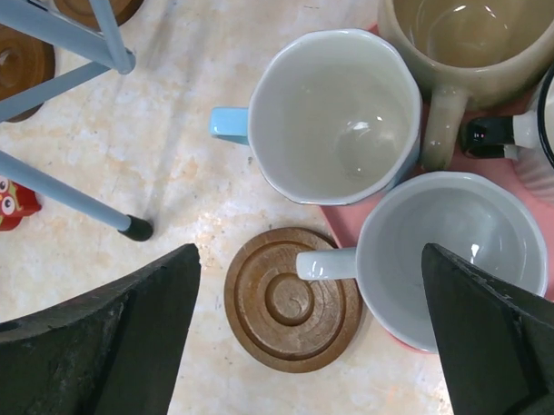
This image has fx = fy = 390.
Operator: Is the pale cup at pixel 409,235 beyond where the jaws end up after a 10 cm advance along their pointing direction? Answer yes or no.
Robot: No
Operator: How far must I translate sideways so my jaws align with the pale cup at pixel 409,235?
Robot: Right by 5.7 cm
